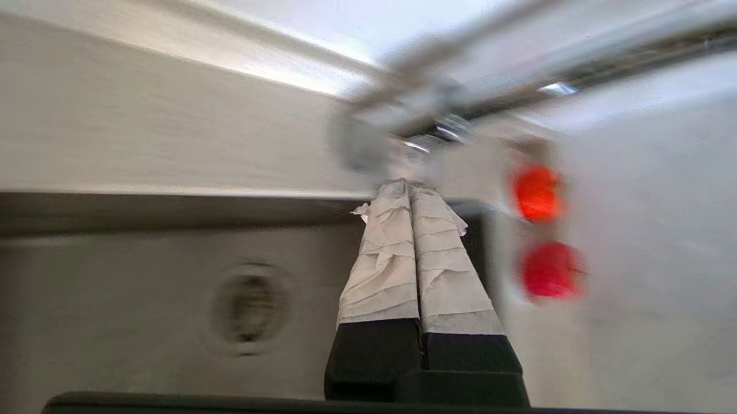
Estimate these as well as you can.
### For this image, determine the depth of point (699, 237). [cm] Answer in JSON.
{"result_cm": 43.3}

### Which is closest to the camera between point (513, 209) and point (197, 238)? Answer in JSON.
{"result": "point (197, 238)"}

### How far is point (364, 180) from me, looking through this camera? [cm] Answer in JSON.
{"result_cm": 33.4}

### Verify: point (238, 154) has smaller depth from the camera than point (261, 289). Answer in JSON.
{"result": true}

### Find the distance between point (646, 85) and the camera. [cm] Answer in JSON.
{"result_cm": 41.1}

